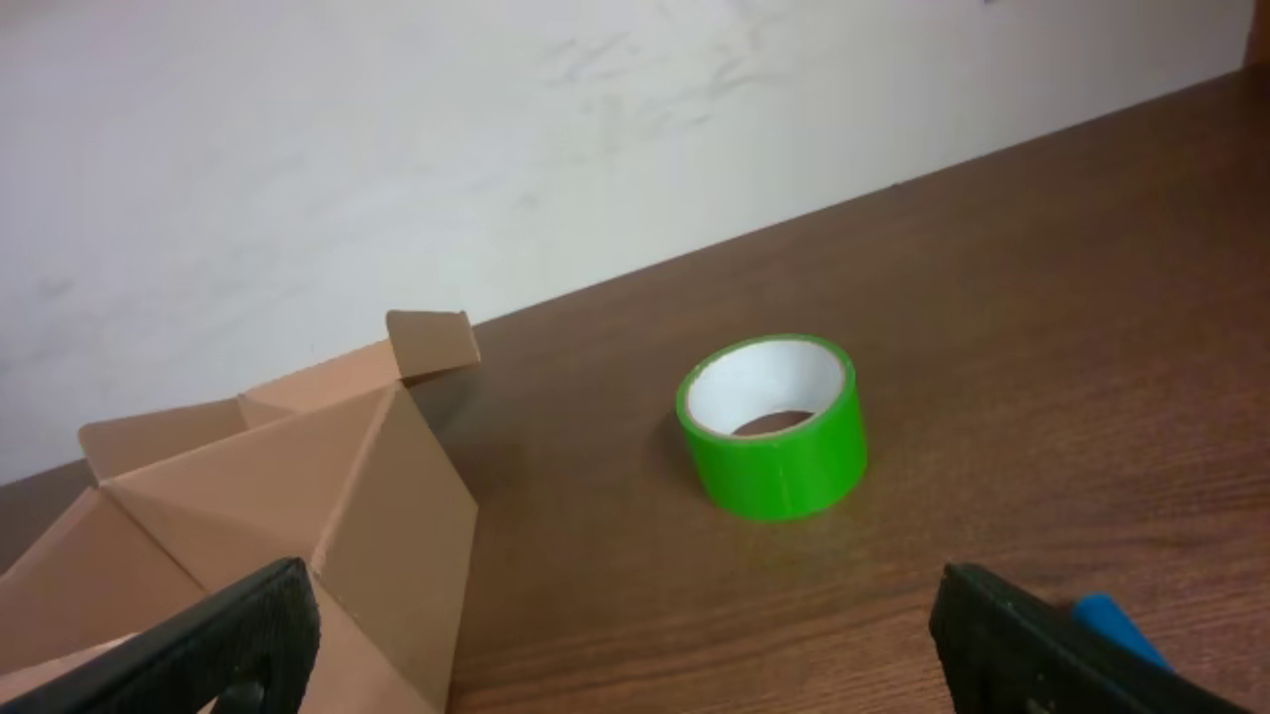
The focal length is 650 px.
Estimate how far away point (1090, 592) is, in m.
0.24
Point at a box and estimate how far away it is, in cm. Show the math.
Location: (298, 469)
Edge pixels: (71, 508), (476, 513)
Size in the image = √((476 - 71)² + (513 - 508)²) = 405 px
Actual size ≈ 21.7 cm
Distance from the camera = focal length × actual size / size in the image = 650 × 21.7 / 405 = 34.8 cm
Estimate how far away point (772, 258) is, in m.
0.55
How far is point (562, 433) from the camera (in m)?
0.43
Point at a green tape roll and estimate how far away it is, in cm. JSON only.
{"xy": [778, 475], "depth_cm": 29.5}
